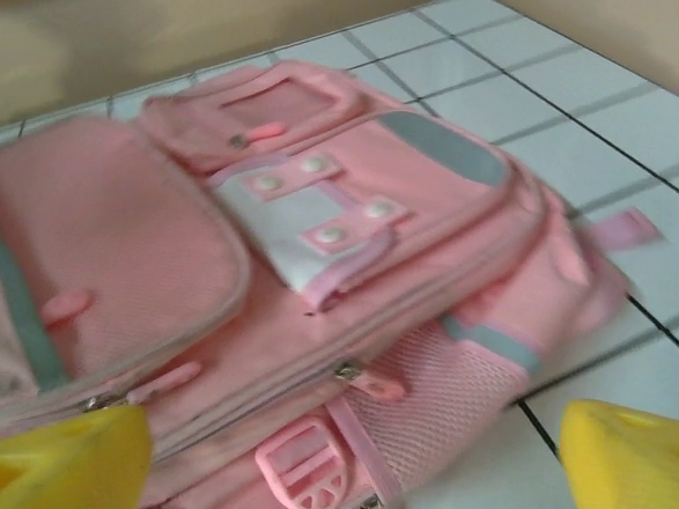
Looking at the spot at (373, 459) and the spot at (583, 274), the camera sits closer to the spot at (373, 459).
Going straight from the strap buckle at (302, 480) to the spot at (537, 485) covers 11.6 cm.
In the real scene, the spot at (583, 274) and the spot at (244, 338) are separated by 17.3 cm, point to point.
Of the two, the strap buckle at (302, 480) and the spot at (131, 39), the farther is the spot at (131, 39).
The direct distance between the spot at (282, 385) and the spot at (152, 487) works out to 6.5 cm.
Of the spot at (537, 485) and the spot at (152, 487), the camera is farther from the spot at (537, 485).
